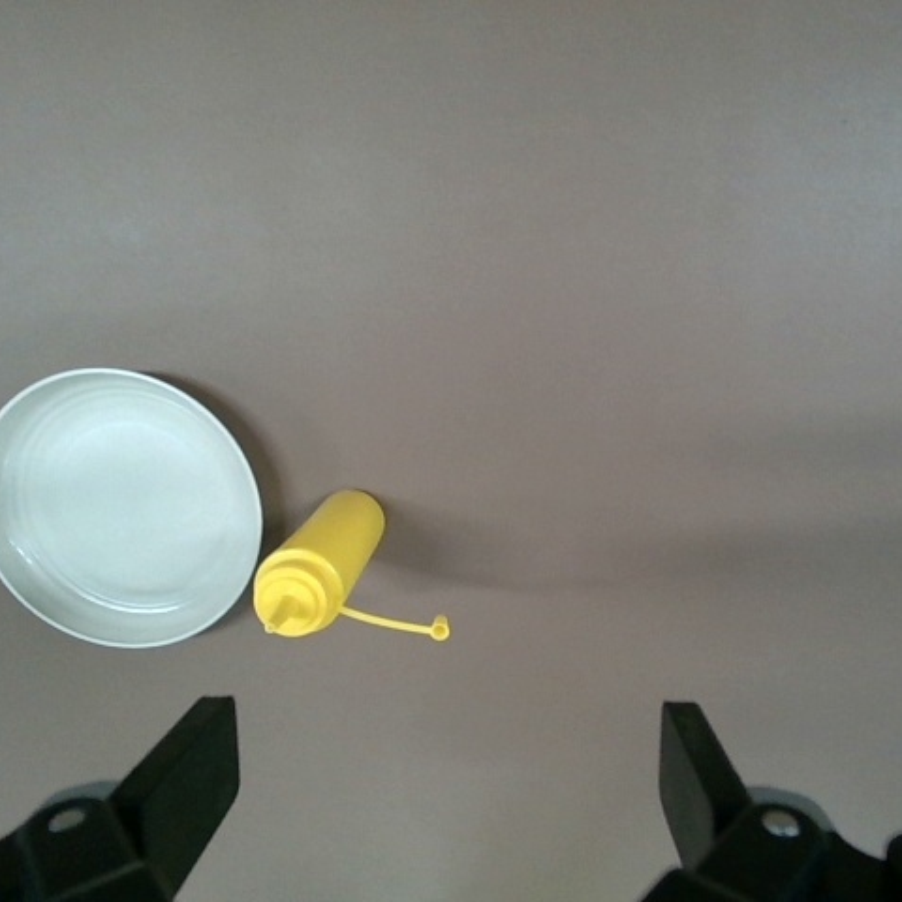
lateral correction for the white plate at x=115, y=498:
left
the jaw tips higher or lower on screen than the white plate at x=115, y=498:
lower
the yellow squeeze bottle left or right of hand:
left
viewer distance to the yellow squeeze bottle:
37.1 centimetres
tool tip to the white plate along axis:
34.9 centimetres
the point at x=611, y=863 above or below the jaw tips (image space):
below
